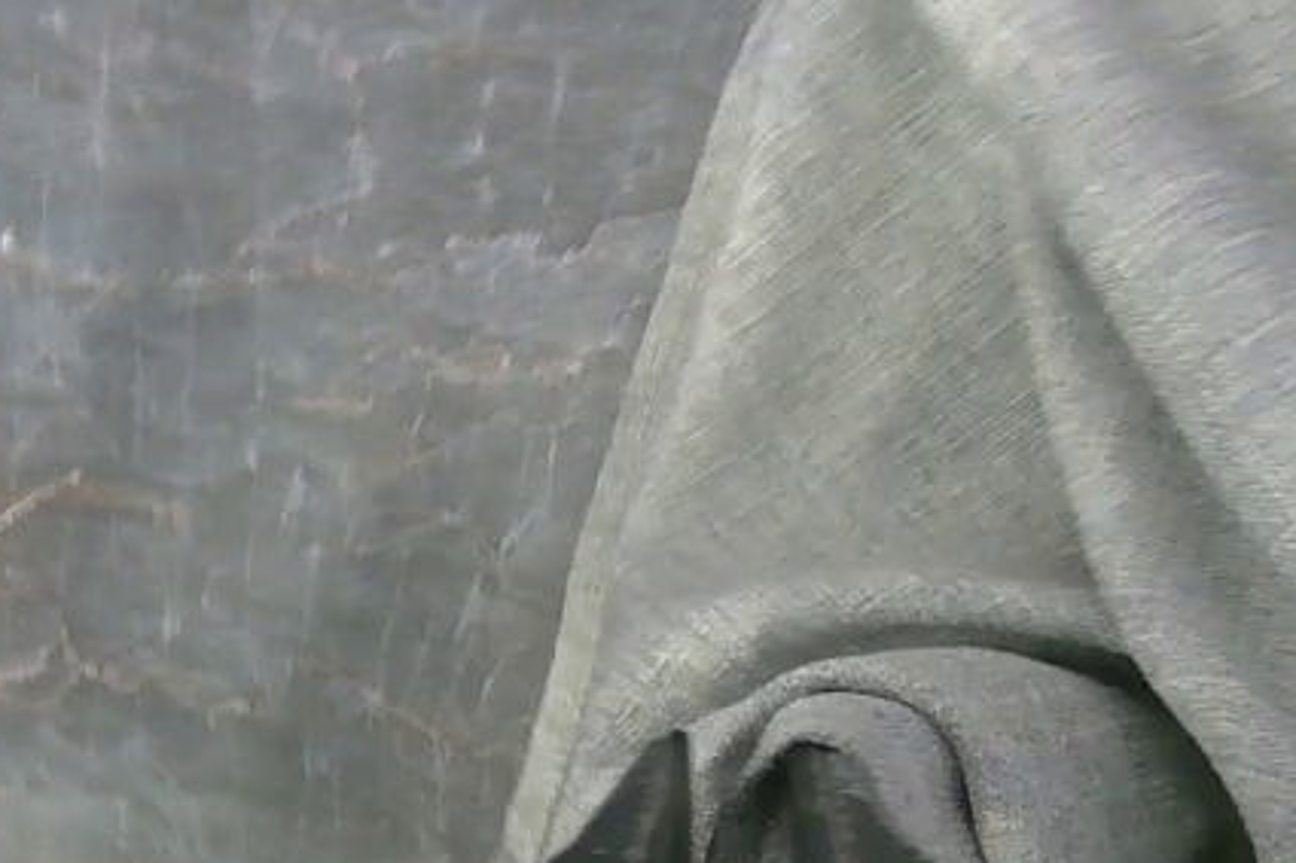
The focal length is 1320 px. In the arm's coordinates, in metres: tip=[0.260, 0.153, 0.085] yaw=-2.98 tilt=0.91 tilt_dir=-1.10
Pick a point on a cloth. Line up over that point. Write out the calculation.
Cloth: pixel (1251, 471)
Where the gripper would land: (920, 696)
Offset right in the image ≈ 0.052 m
Offset up in the image ≈ 0.035 m
Image right, in the arm's axes = (cos(yaw), sin(yaw)) = (cos(-2.98), sin(-2.98)) = (-0.987, -0.161)
Image up, in the arm's axes = (-sin(yaw), cos(yaw)) = (0.161, -0.987)
Move = offset right · image right + offset up · image up = 0.052 · (-0.987, -0.161) + 0.035 · (0.161, -0.987) = (-0.046, -0.043) m
Target = tip + move = (0.260, 0.153) + (-0.046, -0.043) = (0.214, 0.110) m
Distance to move = √((-0.046)² + (-0.043)²) = 0.063 m
Already lined up (within 0.02 m)? 0.063 ≥ 0.02, so no
